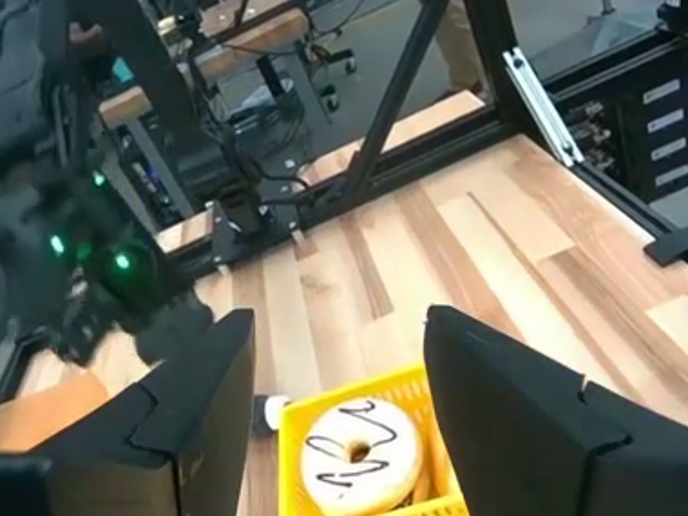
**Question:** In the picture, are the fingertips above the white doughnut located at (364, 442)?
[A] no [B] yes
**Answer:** B

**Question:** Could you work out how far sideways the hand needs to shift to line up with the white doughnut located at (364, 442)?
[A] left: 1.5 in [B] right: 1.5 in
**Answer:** B

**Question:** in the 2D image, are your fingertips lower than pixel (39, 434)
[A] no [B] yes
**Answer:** A

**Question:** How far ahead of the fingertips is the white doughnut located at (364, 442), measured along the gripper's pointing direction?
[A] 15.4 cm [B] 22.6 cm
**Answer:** B

